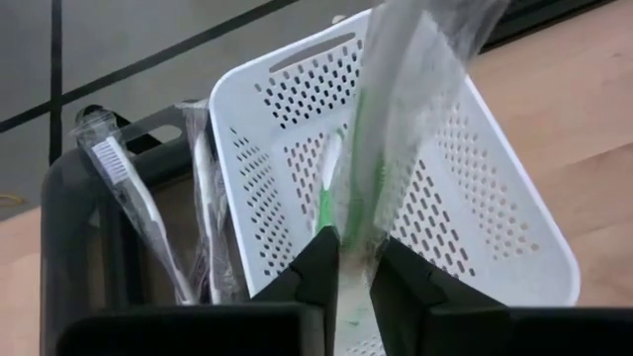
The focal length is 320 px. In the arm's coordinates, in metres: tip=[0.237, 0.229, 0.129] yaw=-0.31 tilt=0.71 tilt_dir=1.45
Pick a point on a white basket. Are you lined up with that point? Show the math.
White basket: pixel (476, 222)
Where the gripper would land if it went straight down: (348, 237)
Error right in the picture ≈ 0.078 m
Error up in the picture ≈ 0.026 m
Picture right, in the arm's axes = (cos(yaw), sin(yaw)) = (cos(-0.31), sin(-0.31)) = (0.952, -0.305)
Picture up, in the arm's axes = (-sin(yaw), cos(yaw)) = (0.305, 0.952)
Move = error right * picture right + error up * picture up = 0.078 * (0.952, -0.305) + 0.026 * (0.305, 0.952) = (0.082, 0.001) m
Goal = tip + move = (0.237, 0.229) + (0.082, 0.001) = (0.319, 0.230) m
Distance to move = sqrt(0.082^2 + 0.001^2) = 0.082 m
Lined up (within 0.02 m)? 0.082 >= 0.02, so no
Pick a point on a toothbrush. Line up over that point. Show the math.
Toothbrush: pixel (131, 191)
Where the gripper would land if it went straight down: (348, 237)
Error right in the picture ≈ -0.149 m
Error up in the picture ≈ 0.047 m
Picture right, in the arm's axes = (cos(yaw), sin(yaw)) = (cos(-0.31), sin(-0.31)) = (0.952, -0.305)
Picture up, in the arm's axes = (-sin(yaw), cos(yaw)) = (0.305, 0.952)
Move = error right * picture right + error up * picture up = -0.149 * (0.952, -0.305) + 0.047 * (0.305, 0.952) = (-0.128, 0.090) m
Goal = tip + move = (0.237, 0.229) + (-0.128, 0.090) = (0.109, 0.319) m
Distance to move = sqrt((-0.128)^2 + 0.090^2) = 0.156 m
Lined up before moving (within 0.02 m)? 0.156 >= 0.02, so no
